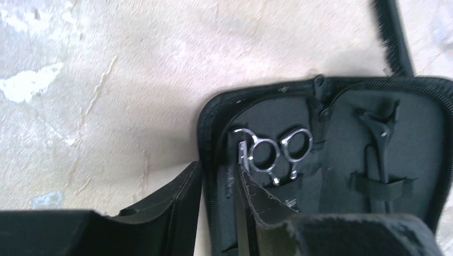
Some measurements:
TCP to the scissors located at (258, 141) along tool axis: 0.023 metres
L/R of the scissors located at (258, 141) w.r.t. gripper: right
